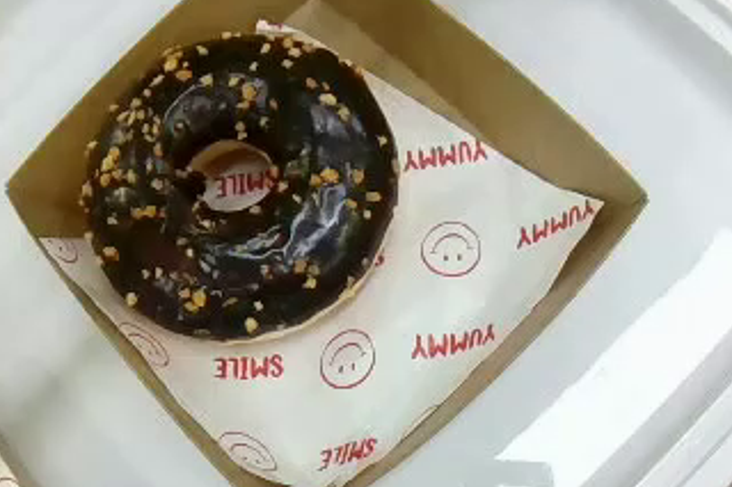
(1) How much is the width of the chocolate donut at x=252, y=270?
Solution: about 3.5 inches
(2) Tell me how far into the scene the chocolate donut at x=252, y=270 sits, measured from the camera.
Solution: about 8.7 inches
